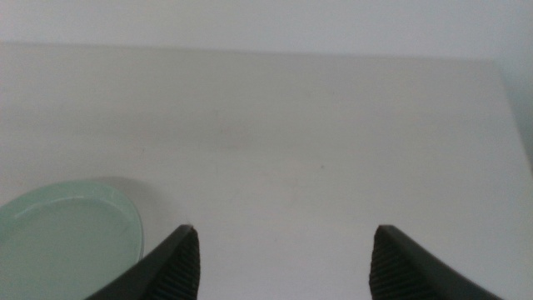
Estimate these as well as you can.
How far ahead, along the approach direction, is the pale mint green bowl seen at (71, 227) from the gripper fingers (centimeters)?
25.3
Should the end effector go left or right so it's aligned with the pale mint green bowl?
left
